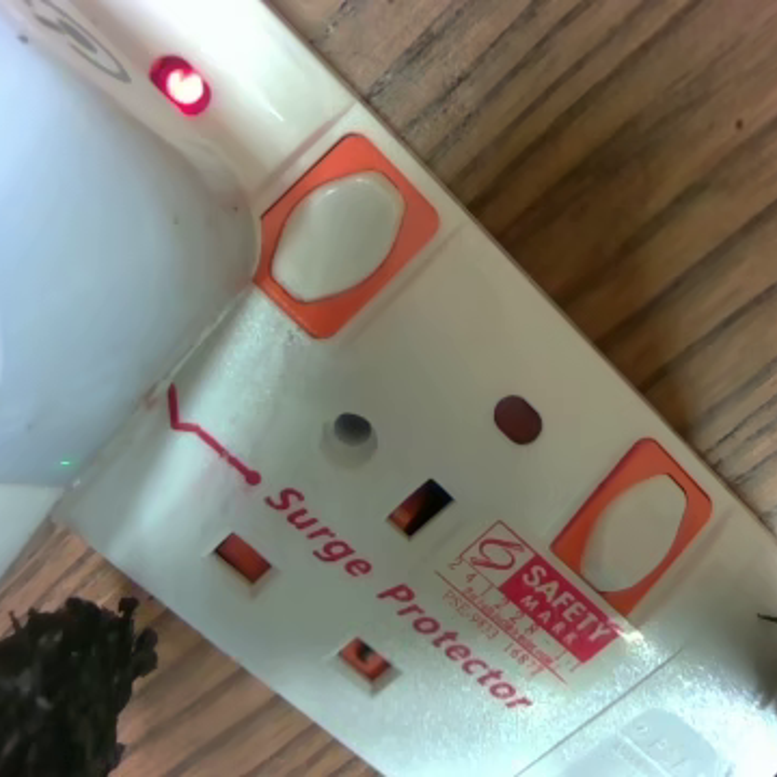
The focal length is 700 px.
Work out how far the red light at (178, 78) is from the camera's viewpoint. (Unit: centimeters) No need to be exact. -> Estimated at 8 cm.
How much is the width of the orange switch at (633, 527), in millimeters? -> Maybe 20 mm.
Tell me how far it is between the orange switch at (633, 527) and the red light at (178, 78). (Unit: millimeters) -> Around 77 mm.
